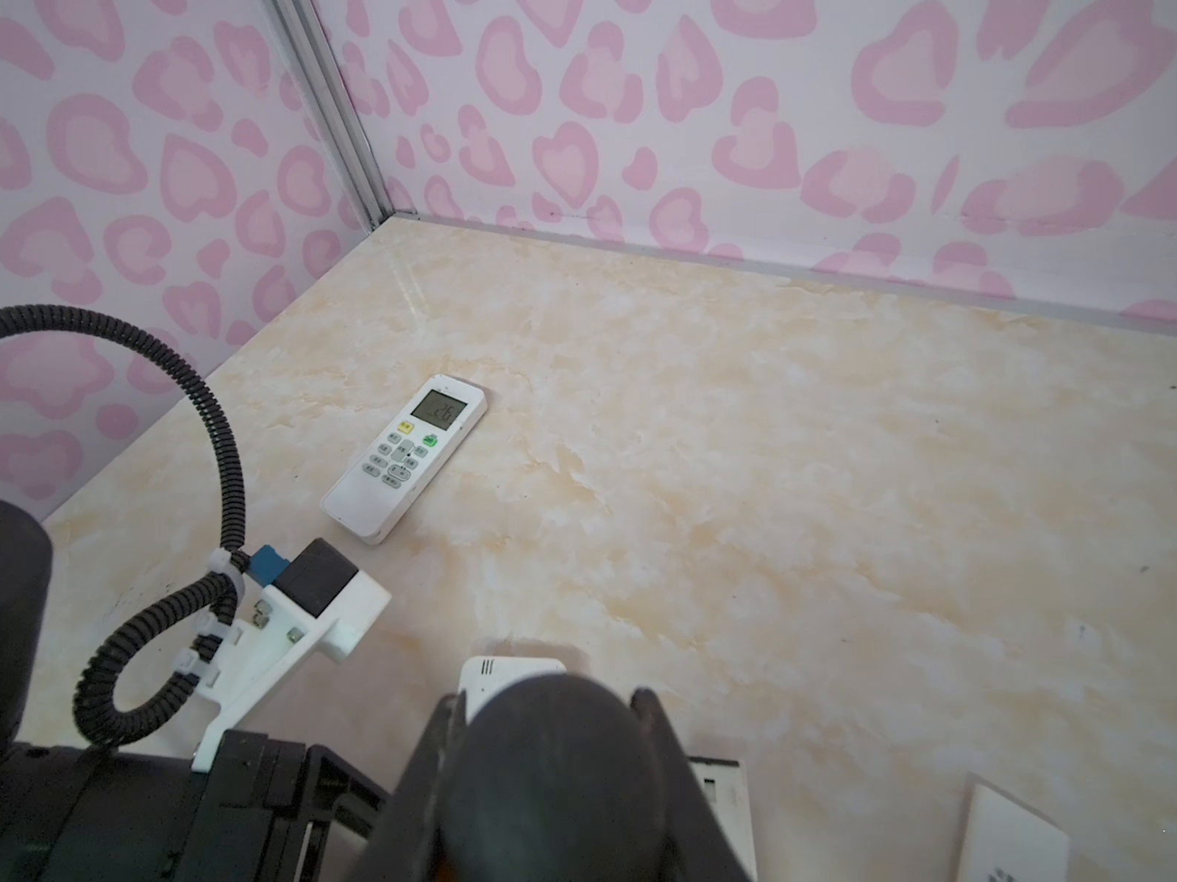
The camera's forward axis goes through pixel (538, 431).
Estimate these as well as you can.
Report the vector from the camera to the display as three numbers in millimetres, with axes x right, y down, z forward.
Answer:
-76, -24, 371
What translation vector, in millimetres, points from the camera to the wide white remote control? Axes: x right, y down, z forward.
Answer:
-106, 24, 339
